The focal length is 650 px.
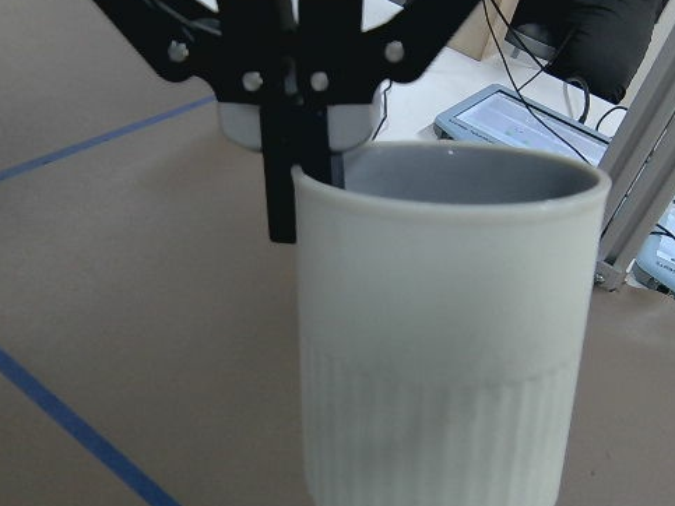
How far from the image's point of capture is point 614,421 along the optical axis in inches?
17.42

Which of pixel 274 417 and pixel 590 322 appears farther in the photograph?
pixel 590 322

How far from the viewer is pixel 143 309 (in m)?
0.437

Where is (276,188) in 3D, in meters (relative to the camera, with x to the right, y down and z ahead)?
(-0.019, -0.020, 0.200)

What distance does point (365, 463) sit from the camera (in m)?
0.208

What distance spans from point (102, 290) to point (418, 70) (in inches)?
13.13

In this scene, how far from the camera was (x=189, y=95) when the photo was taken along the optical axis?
26.09 inches

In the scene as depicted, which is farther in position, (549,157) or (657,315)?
(657,315)

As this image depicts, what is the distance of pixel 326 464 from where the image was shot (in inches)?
8.67

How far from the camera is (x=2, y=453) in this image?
0.344 metres

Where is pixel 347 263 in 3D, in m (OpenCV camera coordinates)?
(0.003, 0.003, 0.185)

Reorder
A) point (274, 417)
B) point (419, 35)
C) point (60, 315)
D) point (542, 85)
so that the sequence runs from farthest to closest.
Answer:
1. point (542, 85)
2. point (60, 315)
3. point (274, 417)
4. point (419, 35)

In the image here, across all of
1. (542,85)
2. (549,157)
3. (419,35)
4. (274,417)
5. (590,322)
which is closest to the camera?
(419,35)

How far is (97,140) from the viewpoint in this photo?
0.573 meters

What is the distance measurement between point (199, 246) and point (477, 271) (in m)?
0.351

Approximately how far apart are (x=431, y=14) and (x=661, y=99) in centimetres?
36.8

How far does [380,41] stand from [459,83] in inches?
38.04

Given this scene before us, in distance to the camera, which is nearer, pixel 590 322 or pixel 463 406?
pixel 463 406

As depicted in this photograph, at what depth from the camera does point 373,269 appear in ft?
0.593

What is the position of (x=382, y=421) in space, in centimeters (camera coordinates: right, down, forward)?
(1.4, 5.2, 19.8)

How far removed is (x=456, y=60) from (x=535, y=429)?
104.9 cm

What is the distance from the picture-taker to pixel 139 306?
17.24 inches

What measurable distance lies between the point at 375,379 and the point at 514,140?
0.771 meters
